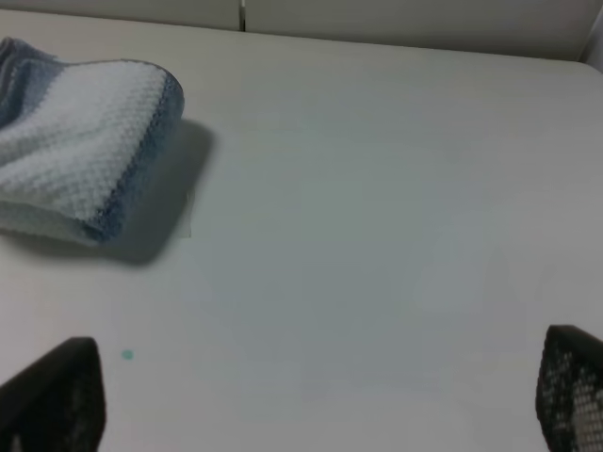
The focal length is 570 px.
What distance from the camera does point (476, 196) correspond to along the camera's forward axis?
520 millimetres

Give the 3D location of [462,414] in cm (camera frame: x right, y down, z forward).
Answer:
(10.4, 12.4, 38.0)

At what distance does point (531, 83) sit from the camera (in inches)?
25.43

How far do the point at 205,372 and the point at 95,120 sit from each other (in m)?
0.21

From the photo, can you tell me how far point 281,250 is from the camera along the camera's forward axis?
0.47 metres

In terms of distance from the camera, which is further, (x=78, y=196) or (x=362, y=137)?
(x=362, y=137)

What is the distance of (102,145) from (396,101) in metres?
0.31

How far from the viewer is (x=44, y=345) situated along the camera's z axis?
1.270 feet

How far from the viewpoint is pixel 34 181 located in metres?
0.41

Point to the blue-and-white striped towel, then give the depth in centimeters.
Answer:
(86, 140), 43.2 centimeters

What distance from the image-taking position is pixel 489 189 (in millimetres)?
527

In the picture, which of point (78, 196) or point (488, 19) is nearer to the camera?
point (78, 196)

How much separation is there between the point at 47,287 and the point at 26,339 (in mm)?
43

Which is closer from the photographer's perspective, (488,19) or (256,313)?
(256,313)

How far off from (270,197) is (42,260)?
0.616ft

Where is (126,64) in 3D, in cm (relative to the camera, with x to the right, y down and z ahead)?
(-15.2, -13.8, 49.6)

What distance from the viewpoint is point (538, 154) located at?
0.56 meters

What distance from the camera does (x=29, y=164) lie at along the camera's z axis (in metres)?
0.41
